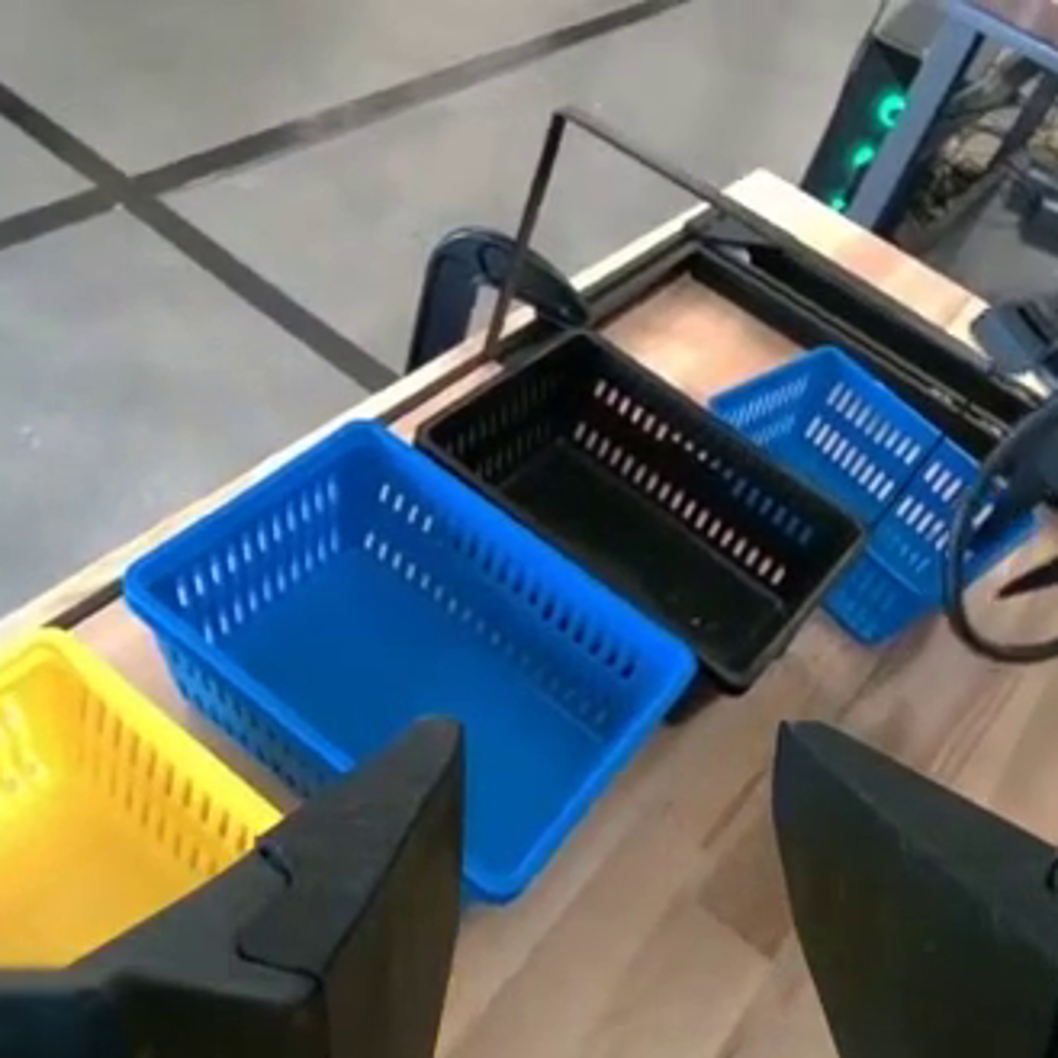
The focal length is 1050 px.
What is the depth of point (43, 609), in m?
0.426
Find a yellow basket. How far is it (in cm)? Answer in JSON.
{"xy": [27, 815], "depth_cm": 32.9}
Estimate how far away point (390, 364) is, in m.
1.977
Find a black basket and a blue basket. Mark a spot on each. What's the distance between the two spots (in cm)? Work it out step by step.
Black basket: at (577, 438), depth ≈ 52.1 cm
Blue basket: at (355, 606), depth ≈ 40.9 cm
Gap in the image plane ≈ 12.2 cm
Depth gap = 52.1 − 40.9 = 11.2 cm
Distance = √(gap in the image plane² + depth gap²) = √(12.2² + 11.2²) = 16.6 cm
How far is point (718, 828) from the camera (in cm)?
44.5
